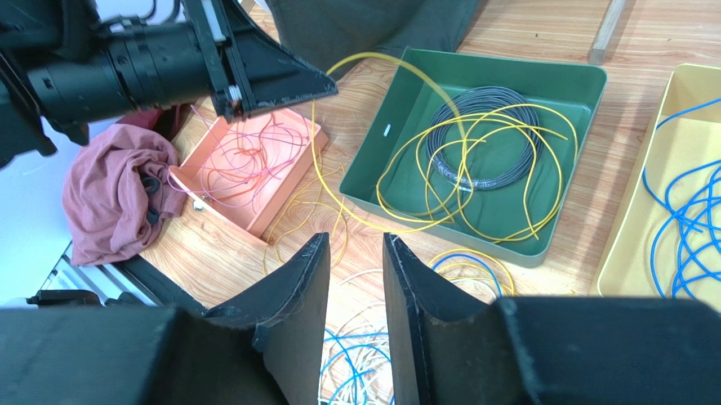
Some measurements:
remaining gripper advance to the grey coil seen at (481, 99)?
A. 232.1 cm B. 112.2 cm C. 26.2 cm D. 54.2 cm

C.

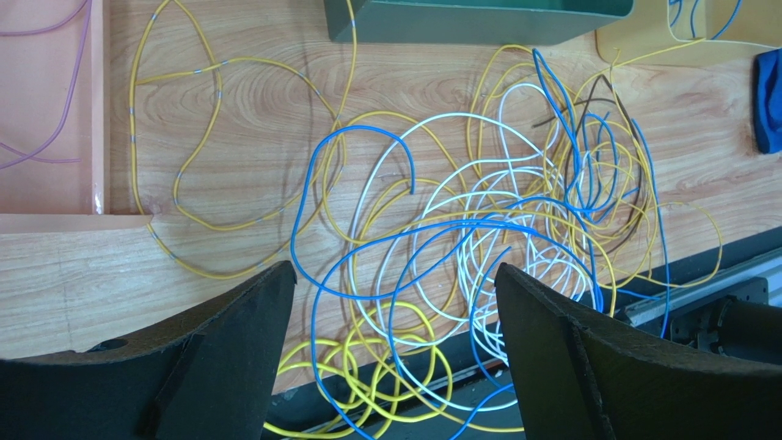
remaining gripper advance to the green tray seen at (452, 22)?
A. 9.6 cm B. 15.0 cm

B.

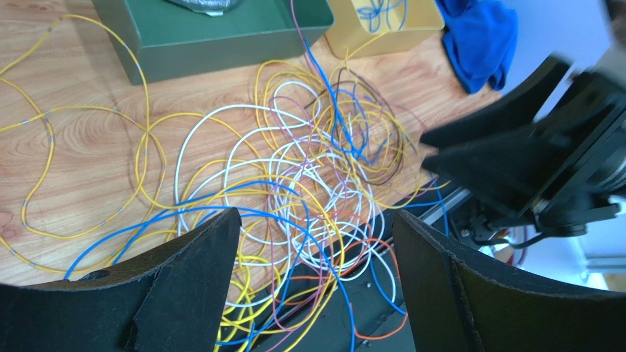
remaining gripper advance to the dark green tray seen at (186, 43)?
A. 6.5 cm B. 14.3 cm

B.

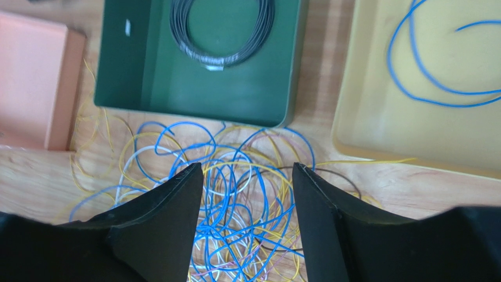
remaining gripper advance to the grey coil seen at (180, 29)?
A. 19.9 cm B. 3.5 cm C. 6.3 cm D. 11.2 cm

A.

